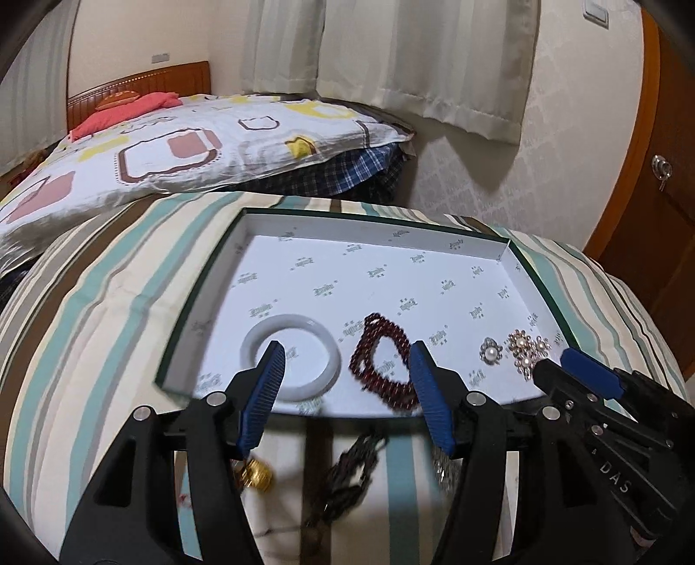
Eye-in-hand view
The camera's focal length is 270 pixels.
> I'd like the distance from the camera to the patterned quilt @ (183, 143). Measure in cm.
49.4 centimetres
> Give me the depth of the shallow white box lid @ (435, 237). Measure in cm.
29.9 centimetres
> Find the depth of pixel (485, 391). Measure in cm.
17.8 centimetres
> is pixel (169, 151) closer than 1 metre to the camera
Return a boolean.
true
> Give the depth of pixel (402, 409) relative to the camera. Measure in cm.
16.1 centimetres
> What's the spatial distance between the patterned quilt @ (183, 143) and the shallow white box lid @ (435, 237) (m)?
0.602 metres
